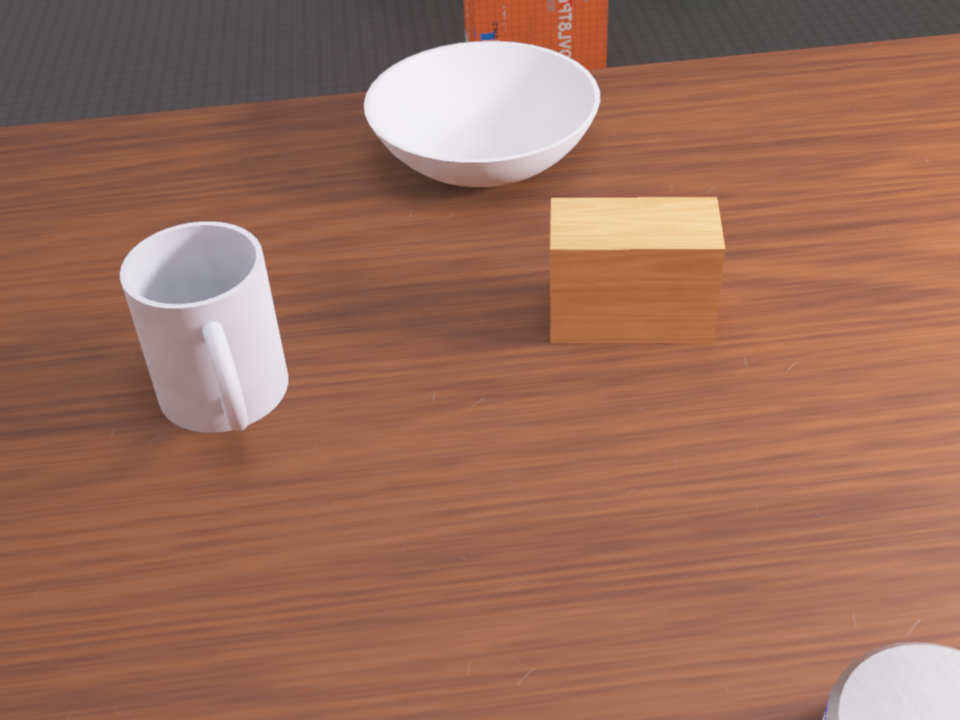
The camera sees the bowl located at (482, 111) at a depth of eighty-seven centimetres.
The camera sees the block located at (635, 270) at a depth of sixty-five centimetres.
The camera sees the mug located at (206, 325) at a depth of fifty-nine centimetres.
The camera sees the spot at (708, 315) at a depth of sixty-seven centimetres.
The camera sees the spot at (209, 373) at a depth of sixty-two centimetres.
The camera sees the spot at (223, 415) at a depth of sixty-four centimetres.
A string stretched from the mug located at (206, 325) to the block located at (635, 270) would measure twenty-three centimetres.
